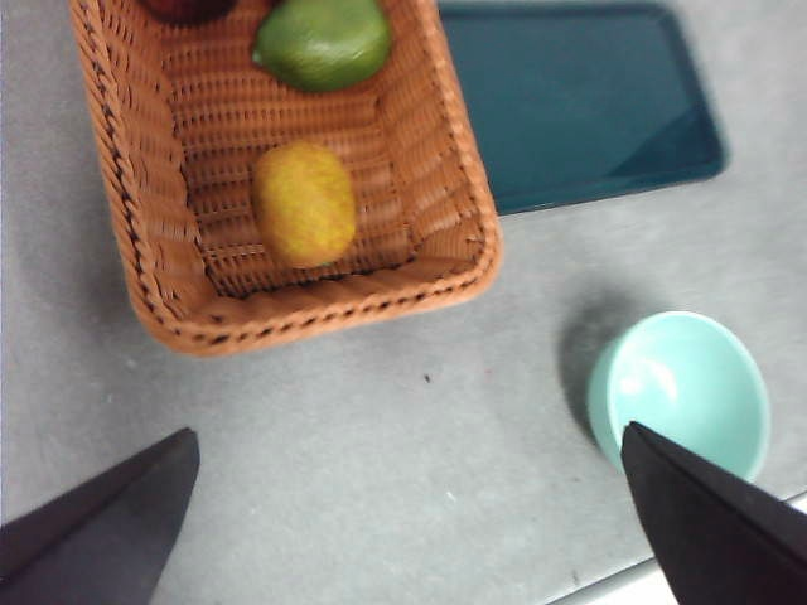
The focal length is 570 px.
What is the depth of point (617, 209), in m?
0.438
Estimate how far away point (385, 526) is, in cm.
34.0
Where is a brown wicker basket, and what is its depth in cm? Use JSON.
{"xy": [153, 252], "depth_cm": 27.5}
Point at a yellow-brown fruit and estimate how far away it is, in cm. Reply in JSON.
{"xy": [304, 206], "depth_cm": 30.5}
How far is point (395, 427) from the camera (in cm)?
35.3
